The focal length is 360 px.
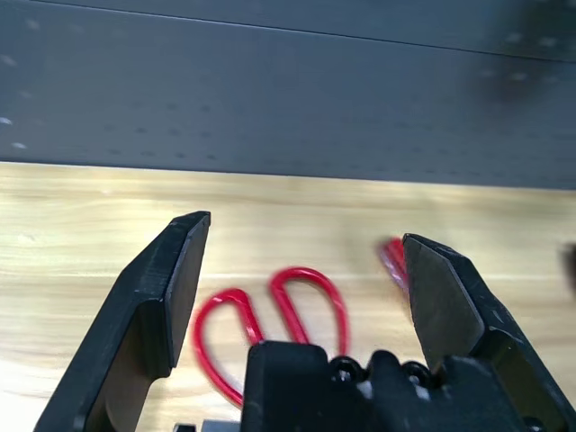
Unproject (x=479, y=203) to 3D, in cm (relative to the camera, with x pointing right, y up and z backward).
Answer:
(16.7, 1.5, -29.9)

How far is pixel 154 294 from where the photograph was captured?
3.02 inches

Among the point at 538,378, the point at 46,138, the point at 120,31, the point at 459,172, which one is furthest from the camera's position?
the point at 459,172

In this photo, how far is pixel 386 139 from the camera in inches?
11.49

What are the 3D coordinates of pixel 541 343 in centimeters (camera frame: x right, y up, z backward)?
(16.6, -7.9, -22.5)

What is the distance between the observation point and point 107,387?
0.062 meters

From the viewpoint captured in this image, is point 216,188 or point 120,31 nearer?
point 120,31

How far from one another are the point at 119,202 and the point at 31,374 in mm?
132

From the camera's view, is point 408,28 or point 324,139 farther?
point 324,139

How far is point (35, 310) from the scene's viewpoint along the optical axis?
22.3 cm

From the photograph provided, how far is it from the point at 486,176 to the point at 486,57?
0.408 feet

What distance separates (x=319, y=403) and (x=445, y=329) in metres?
0.051

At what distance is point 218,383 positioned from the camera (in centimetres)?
19.7

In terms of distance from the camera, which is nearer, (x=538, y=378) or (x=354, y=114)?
(x=538, y=378)

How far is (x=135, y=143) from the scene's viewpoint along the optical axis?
27.0 cm

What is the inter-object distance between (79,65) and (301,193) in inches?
7.04

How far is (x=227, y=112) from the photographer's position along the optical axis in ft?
0.838

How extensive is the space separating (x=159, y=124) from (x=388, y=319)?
0.212 meters

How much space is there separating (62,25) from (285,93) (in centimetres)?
13.8

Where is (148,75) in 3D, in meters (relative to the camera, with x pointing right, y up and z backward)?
(-0.088, 0.095, -0.228)

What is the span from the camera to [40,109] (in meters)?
0.240

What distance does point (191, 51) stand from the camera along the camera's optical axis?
0.715 ft

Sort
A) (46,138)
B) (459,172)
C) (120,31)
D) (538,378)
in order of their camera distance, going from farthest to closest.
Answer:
(459,172) > (46,138) > (120,31) > (538,378)
